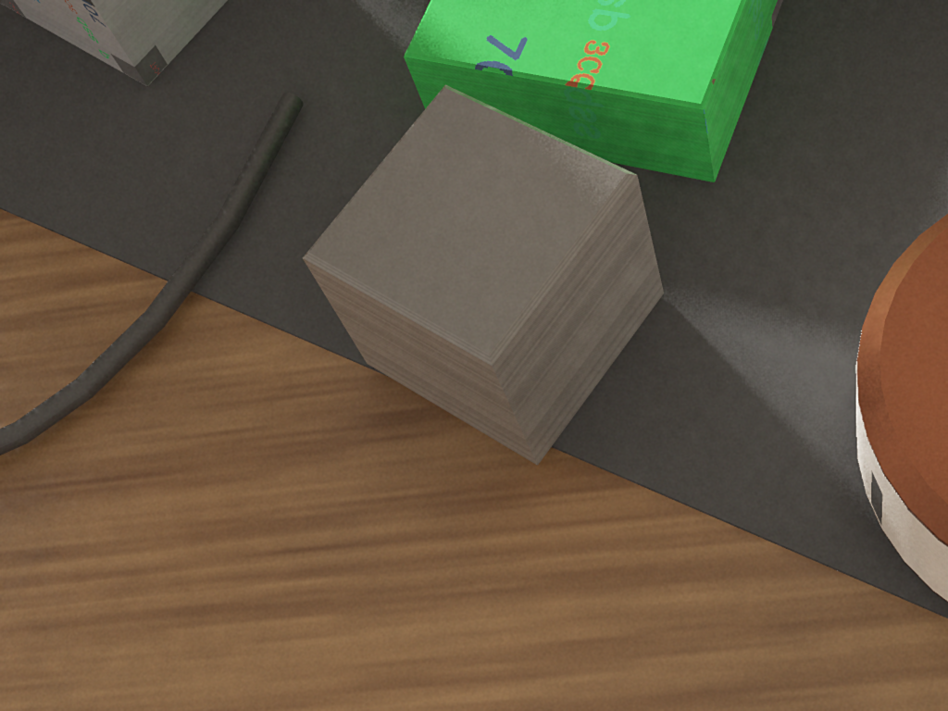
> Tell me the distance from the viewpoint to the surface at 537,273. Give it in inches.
10.8 inches
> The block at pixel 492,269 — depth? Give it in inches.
10.9 inches
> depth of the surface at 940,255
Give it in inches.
10.7 inches
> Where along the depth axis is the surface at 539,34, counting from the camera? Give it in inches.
12.9 inches
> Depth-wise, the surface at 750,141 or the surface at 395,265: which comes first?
The surface at 395,265
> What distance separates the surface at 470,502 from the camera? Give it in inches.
12.2 inches
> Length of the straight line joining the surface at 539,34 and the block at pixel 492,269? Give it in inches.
2.9 inches
